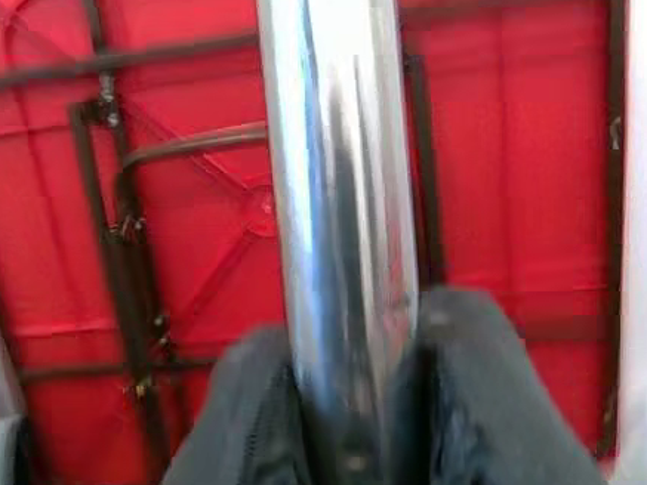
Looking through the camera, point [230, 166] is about 0.774 metres away.
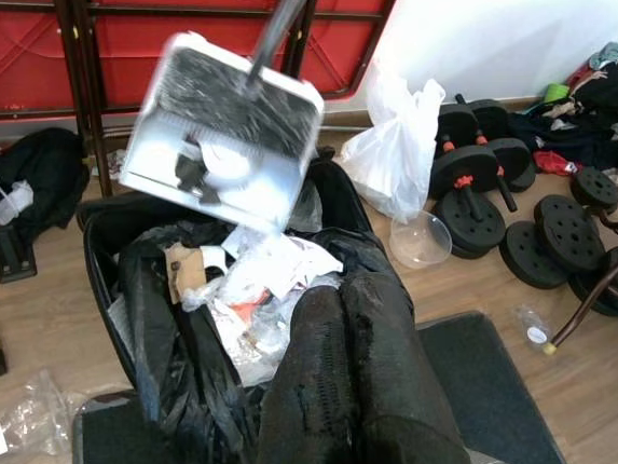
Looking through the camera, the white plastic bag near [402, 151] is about 1.123 metres away.
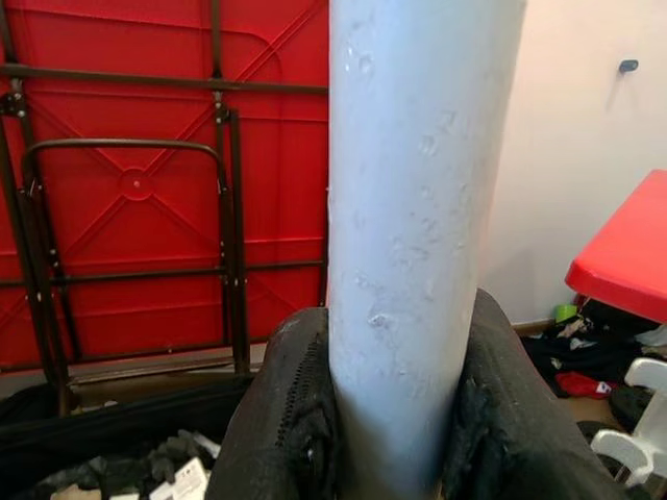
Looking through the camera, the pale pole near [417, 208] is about 0.057 metres away.
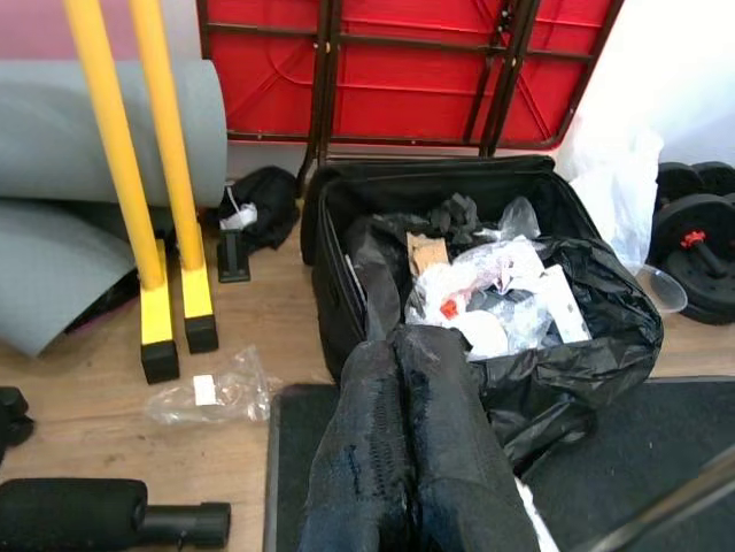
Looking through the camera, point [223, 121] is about 0.814 metres away.
